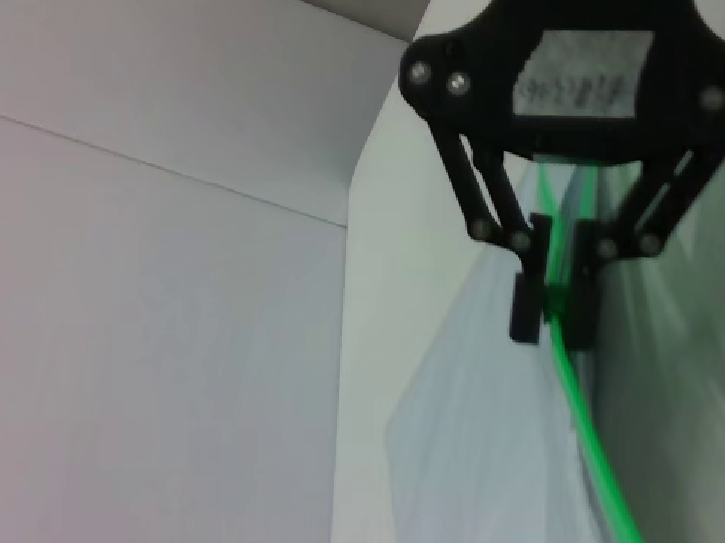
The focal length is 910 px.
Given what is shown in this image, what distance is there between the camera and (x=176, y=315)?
66.1 centimetres

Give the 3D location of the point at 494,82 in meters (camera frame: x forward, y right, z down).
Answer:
(0.216, 0.031, -0.044)

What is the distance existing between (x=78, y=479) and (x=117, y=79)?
40.3 cm

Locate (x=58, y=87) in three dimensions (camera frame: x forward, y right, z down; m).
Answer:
(0.781, -0.254, -0.154)

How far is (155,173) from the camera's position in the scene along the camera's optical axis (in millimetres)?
755

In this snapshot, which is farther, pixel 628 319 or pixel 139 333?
pixel 139 333

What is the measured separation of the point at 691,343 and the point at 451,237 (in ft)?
0.855

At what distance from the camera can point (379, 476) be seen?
1.717 feet

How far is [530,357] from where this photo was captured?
0.367 metres

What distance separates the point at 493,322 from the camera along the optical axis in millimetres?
419

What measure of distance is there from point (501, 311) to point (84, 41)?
57.1 cm

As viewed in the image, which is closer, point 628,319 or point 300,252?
point 628,319

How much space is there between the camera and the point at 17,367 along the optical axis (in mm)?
582

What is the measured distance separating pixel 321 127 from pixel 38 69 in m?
0.258

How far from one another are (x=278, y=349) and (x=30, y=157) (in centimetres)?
24.2

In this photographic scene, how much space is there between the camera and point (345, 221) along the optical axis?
813 mm

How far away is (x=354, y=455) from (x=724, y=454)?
368 mm

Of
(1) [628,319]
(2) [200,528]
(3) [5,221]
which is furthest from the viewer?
(3) [5,221]

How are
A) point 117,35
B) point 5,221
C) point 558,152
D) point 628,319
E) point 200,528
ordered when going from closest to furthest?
point 558,152 → point 628,319 → point 200,528 → point 5,221 → point 117,35

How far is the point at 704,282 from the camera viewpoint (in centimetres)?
26.6

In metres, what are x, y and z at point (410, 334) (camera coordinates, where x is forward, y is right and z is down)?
(0.537, 0.029, 0.038)

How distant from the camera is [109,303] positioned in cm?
64.5

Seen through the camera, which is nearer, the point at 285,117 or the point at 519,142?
the point at 519,142
